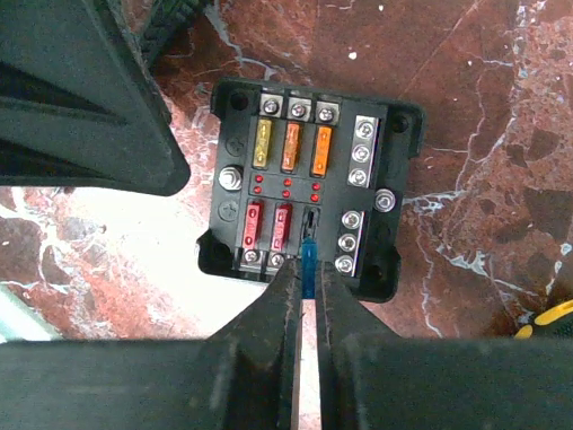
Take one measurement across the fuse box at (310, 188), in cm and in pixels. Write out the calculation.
Physical size ≈ 8.4 cm
Edge pixels: (214, 172), (402, 204)
Apparent size = √((402 - 214)² + (204 - 172)²) = 191 px
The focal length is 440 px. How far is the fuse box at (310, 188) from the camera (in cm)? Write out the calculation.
Depth = focal length × physical size / apparent size = 440 × 8.4 / 191 = 19.4 cm
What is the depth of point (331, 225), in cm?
19.2
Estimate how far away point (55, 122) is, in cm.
12.3
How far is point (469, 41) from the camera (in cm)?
20.5
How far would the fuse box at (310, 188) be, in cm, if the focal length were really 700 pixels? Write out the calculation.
Depth = focal length × physical size / apparent size = 700 × 8.4 / 191 = 30.8 cm
